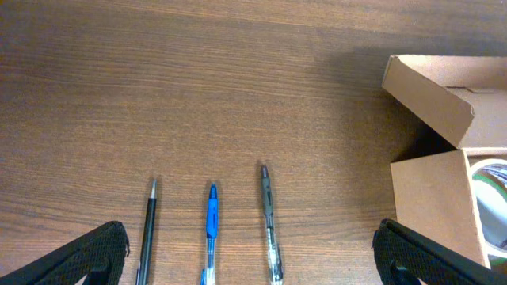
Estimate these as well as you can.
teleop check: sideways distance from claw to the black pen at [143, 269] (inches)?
Left 4.5 inches
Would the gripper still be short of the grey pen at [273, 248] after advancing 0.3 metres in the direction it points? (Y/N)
N
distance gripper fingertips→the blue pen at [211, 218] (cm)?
About 18.9 centimetres
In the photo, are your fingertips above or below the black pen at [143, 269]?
Above
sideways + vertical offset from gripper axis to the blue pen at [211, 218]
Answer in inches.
Left 1.8 inches, down 4.7 inches
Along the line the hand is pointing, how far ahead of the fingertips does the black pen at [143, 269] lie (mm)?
About 107 millimetres
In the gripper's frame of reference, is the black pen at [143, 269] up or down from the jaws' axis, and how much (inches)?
Down 6.3 inches
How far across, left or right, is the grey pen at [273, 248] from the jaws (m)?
Right 0.021 metres
